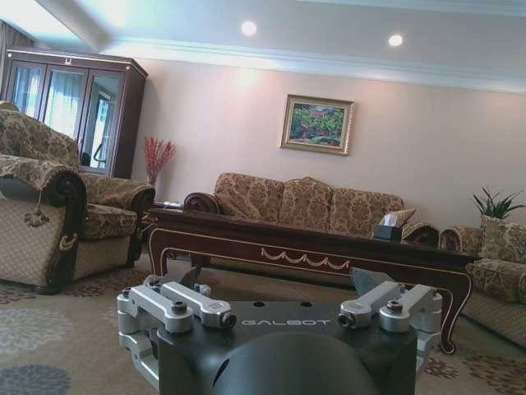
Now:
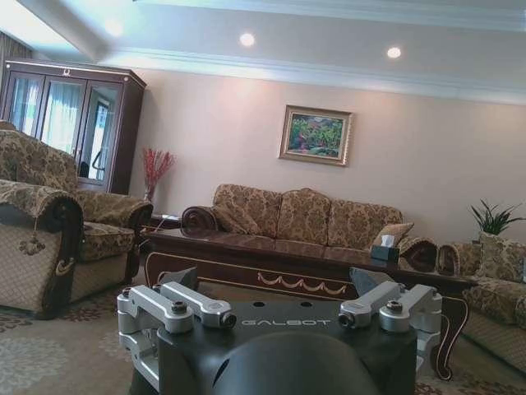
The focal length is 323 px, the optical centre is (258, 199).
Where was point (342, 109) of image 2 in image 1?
[343, 98]
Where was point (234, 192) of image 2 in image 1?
[236, 181]
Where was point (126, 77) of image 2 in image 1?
[127, 66]
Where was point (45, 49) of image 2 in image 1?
[46, 39]
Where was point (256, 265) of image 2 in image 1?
[259, 241]
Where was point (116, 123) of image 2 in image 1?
[118, 111]
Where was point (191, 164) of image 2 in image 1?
[192, 153]
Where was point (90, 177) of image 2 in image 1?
[92, 167]
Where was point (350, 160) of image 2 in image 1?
[351, 149]
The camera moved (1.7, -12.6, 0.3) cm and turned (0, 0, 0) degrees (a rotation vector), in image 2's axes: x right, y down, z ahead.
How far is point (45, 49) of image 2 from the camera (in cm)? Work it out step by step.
Match in image 1: (46, 39)
Lens distortion: small
With the camera's turn undone = (46, 39) rotated by (0, 0, 0) degrees = (46, 39)
Disparity in y = 39 - 49 = -10 px
Pixels from centre = 39 - 199 = -160 px
Depth = (focal length × move down - pixels from centre × move ahead) / disparity = (323 × (-12.6) - (-160) × 0.3) / (-10) = (-4069.8 - (-48)) / (-10) = -4021.8 / (-10) = 402.2 cm
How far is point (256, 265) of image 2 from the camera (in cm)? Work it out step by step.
Match in image 1: (259, 241)
Lens distortion: small
With the camera's turn undone = (259, 241) rotated by (0, 0, 0) degrees = (259, 241)
Disparity in y = 241 - 265 = -24 px
Pixels from centre = 241 - 199 = 42 px
Depth = (focal length × move down - pixels from centre × move ahead) / disparity = (323 × (-12.6) - 42 × 0.3) / (-24) = (-4069.8 - 12.6) / (-24) = -4082.4 / (-24) = 170.1 cm
